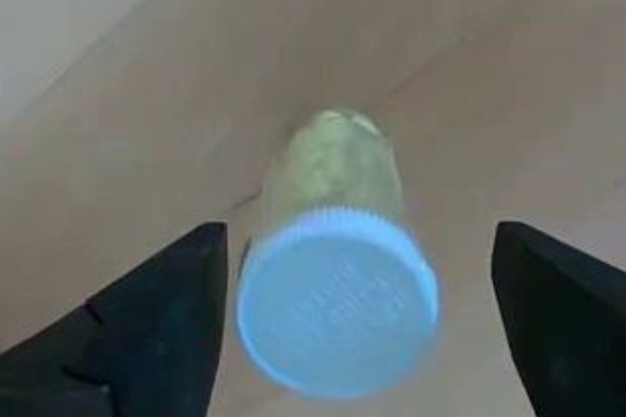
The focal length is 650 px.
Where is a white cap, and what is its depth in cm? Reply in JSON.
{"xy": [339, 291], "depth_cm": 8.6}
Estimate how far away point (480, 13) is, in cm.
13.3
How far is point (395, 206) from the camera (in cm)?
9.9
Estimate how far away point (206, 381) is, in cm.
9.3
